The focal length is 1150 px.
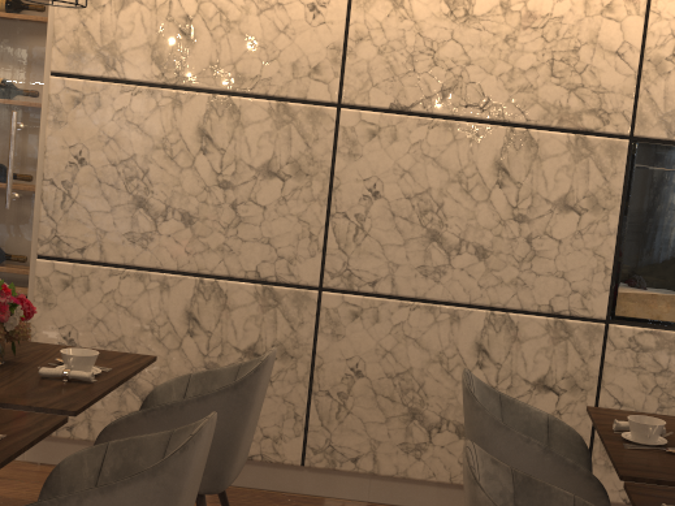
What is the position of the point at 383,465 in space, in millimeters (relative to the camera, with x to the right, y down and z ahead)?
(201, 930, 5032)

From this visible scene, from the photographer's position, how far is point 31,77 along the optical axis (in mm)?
5091

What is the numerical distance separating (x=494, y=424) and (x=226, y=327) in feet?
5.94

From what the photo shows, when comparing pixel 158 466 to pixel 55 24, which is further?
pixel 55 24

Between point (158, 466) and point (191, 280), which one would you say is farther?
point (191, 280)

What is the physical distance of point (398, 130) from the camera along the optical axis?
4896mm

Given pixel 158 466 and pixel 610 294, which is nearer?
pixel 158 466

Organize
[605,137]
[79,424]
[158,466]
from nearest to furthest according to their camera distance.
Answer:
[158,466]
[605,137]
[79,424]

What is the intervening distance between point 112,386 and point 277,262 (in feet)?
4.59

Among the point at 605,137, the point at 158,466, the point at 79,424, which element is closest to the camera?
the point at 158,466

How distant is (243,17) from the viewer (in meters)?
4.92

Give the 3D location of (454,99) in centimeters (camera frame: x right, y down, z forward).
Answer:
(50, -65, 486)

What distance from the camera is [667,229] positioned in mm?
4829

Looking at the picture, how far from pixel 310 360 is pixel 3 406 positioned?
1825mm

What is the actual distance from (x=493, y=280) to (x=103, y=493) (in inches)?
102

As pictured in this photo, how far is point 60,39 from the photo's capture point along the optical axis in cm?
502

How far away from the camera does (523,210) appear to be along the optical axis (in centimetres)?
487

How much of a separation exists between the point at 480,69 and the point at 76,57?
1.72m

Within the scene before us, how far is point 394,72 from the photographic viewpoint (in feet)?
16.0

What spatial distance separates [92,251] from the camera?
16.7ft

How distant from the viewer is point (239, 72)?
16.2ft

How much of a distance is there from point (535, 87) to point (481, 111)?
244 millimetres

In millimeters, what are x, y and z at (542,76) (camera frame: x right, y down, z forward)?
(865, -745, 4811)
